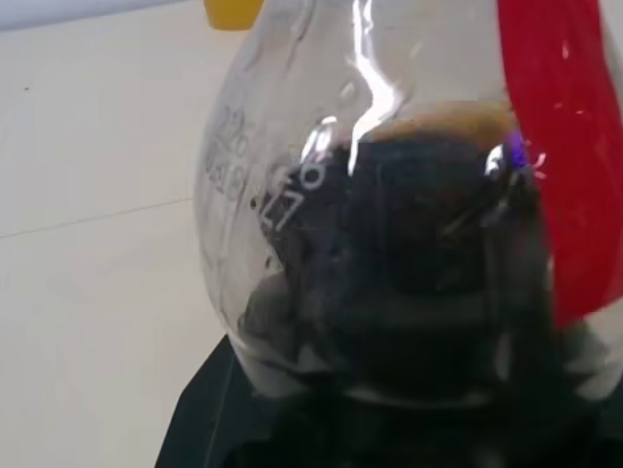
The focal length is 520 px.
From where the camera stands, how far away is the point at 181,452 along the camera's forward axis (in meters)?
0.066

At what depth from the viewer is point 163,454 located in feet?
0.222

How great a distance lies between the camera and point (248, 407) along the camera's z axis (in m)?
0.065

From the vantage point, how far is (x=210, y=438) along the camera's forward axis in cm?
6.5

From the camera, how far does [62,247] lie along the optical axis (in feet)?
0.799

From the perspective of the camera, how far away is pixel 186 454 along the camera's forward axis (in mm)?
65
